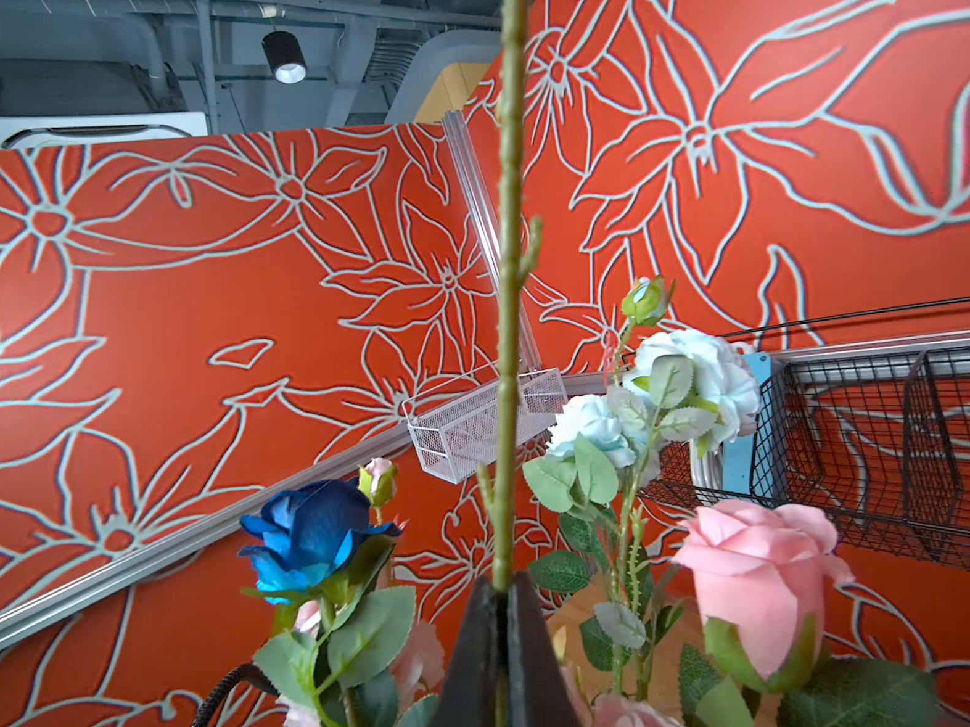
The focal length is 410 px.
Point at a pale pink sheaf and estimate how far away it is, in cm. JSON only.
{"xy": [757, 556], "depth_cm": 14.5}
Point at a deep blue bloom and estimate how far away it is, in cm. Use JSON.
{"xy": [313, 528], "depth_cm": 19.1}
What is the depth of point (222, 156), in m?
0.64
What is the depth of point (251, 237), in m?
0.65
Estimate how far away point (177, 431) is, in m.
0.57
